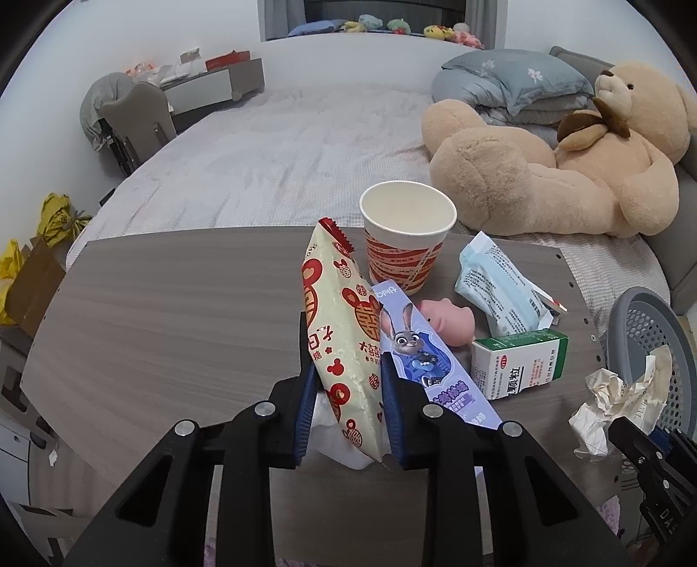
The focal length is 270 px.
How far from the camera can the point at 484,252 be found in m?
0.21

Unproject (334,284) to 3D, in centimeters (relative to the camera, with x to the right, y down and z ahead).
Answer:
(-0.7, -0.4, 12.2)

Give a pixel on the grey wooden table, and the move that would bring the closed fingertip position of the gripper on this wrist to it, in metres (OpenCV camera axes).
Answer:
(174,314), offset (-0.171, -0.013, 0.092)

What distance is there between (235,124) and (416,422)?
1.19 meters

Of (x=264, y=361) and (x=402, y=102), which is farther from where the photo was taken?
(x=402, y=102)

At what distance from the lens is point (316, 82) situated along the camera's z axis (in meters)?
1.25

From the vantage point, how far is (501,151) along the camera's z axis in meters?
0.29

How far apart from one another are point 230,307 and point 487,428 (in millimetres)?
222

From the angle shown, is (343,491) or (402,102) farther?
(402,102)

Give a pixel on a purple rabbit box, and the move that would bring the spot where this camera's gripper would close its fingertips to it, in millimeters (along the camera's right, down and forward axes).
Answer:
[418, 353], offset (45, 5, 34)

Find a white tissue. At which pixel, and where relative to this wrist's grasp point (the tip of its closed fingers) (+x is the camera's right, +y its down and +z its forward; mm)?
[344, 449], offset (-2, 40, -19)

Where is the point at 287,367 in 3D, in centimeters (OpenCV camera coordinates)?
(-4.7, 5.7, 19.4)

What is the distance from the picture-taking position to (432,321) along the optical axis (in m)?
0.18

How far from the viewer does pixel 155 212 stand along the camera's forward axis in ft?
1.65

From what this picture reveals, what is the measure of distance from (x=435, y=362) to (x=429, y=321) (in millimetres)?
35

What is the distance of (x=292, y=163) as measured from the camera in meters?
0.59

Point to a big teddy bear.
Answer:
(553,166)

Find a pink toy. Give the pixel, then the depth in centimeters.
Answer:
(449,321), 18.2 centimeters

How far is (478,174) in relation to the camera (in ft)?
1.04

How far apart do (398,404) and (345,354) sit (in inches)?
1.24

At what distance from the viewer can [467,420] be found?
0.14m

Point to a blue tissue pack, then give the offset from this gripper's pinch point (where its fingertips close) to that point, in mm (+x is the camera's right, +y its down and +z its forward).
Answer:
[497,279], offset (119, -45, 61)
